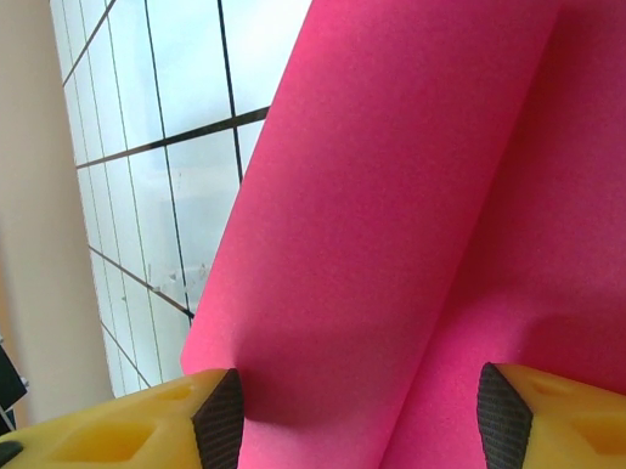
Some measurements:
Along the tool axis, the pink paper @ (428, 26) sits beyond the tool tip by 0.9 centimeters.
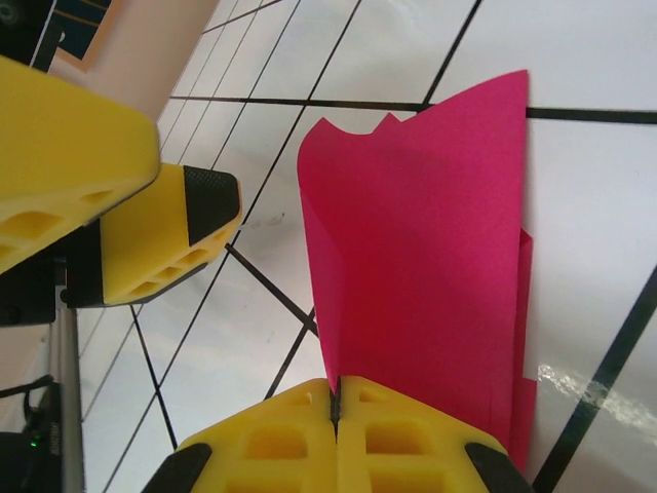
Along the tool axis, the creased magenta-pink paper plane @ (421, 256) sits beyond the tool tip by 5.1 centimeters.
